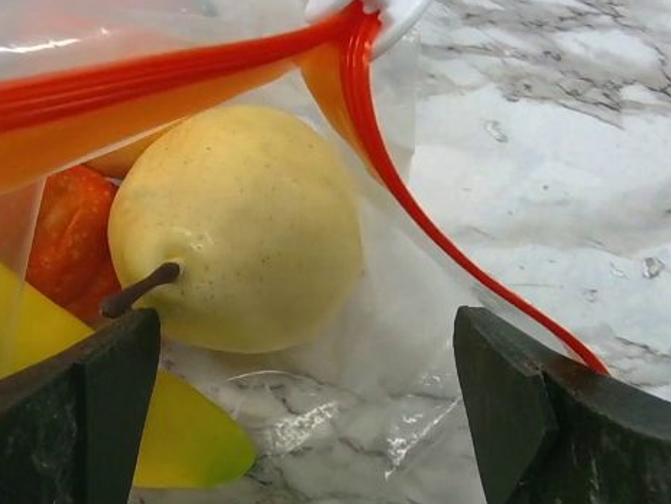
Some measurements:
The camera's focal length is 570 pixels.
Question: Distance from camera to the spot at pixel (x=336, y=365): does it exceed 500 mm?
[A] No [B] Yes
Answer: [A] No

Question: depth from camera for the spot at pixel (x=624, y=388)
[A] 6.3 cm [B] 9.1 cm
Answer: [B] 9.1 cm

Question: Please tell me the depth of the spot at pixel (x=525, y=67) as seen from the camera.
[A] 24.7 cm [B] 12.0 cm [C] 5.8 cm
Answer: [A] 24.7 cm

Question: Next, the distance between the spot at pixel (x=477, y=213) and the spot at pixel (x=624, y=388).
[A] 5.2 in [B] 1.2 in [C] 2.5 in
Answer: [A] 5.2 in

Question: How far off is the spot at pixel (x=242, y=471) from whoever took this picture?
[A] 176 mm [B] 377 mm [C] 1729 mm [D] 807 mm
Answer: [A] 176 mm

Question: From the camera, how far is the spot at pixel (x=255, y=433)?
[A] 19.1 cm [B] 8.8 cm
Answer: [A] 19.1 cm

